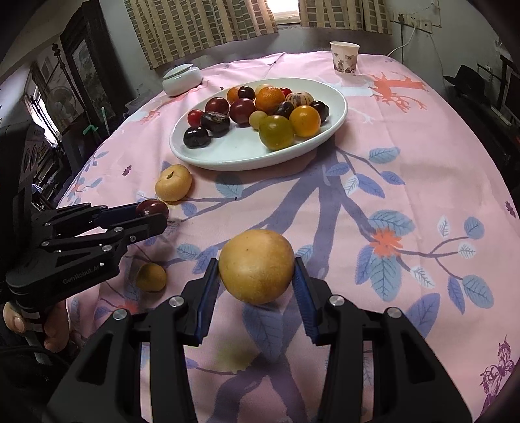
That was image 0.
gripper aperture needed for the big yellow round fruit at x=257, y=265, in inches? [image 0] 1.6 in.
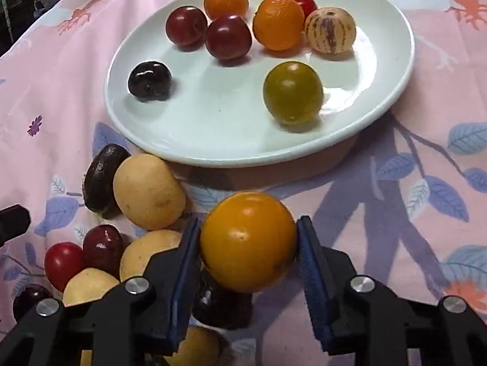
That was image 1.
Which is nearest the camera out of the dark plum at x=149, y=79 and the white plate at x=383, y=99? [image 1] The white plate.
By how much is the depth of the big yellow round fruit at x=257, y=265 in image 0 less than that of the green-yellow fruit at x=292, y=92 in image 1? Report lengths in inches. 3.3 in.
